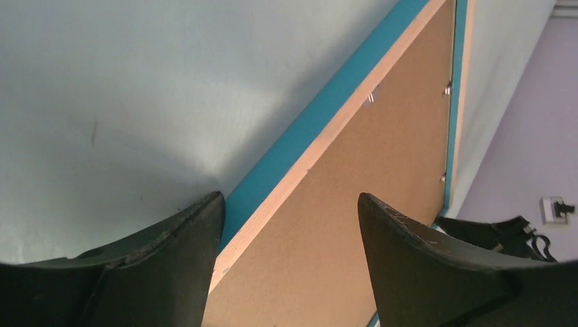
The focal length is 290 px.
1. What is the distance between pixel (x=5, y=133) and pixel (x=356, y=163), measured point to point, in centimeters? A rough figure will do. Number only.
18
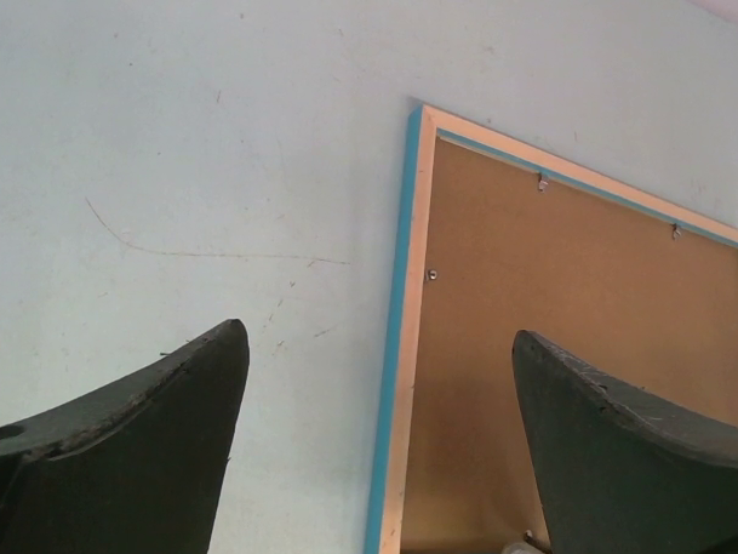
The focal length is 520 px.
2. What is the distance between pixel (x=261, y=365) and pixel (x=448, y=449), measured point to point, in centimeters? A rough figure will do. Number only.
14
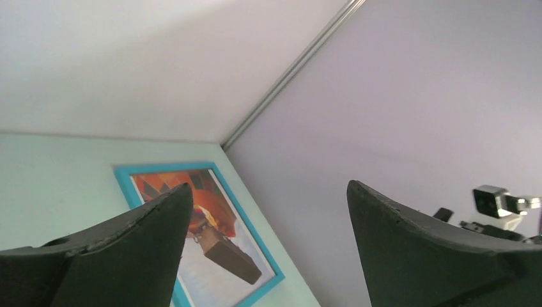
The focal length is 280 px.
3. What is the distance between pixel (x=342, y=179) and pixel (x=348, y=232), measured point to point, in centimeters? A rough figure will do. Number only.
17
